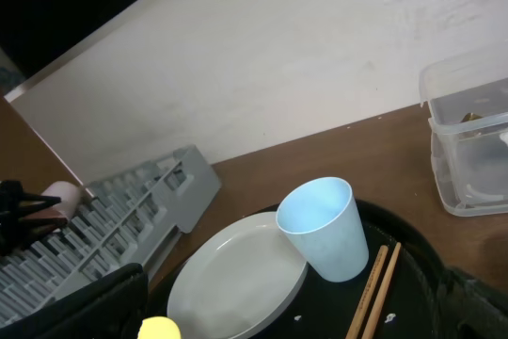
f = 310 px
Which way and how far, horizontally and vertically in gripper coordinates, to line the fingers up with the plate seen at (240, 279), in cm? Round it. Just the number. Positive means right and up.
(-6, -21)

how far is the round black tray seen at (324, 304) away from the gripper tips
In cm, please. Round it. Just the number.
22

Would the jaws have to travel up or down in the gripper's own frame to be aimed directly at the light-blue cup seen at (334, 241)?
down

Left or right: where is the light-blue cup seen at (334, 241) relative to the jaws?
right

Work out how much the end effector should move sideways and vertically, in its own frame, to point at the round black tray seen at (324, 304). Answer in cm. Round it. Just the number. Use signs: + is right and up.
(3, -17)

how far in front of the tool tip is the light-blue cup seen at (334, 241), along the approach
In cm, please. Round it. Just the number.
14

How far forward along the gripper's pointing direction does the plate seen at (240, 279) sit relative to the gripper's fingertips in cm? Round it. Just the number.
21

